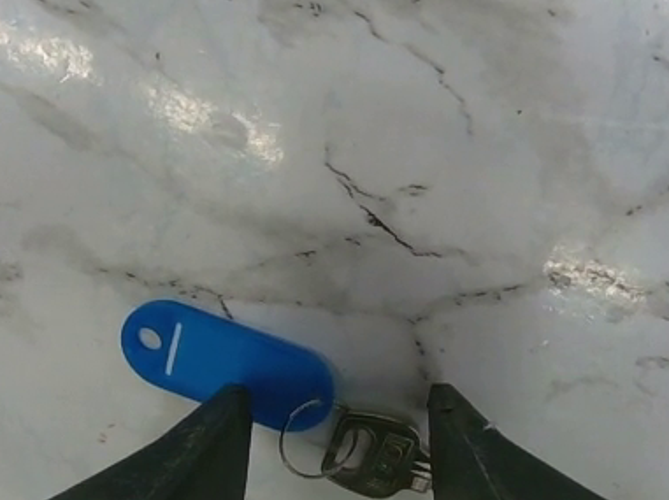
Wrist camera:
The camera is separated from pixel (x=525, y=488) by 0.084m.
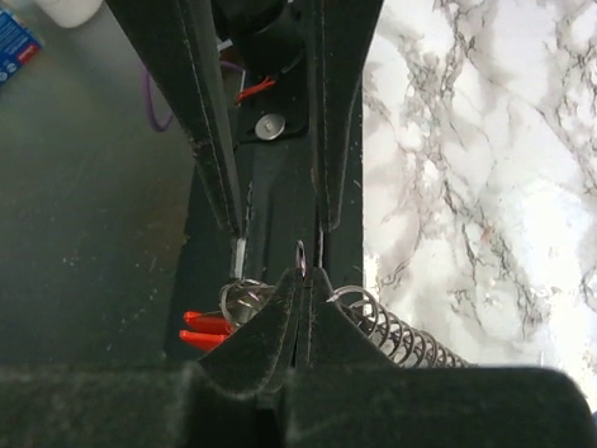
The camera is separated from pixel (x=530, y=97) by 0.385m.
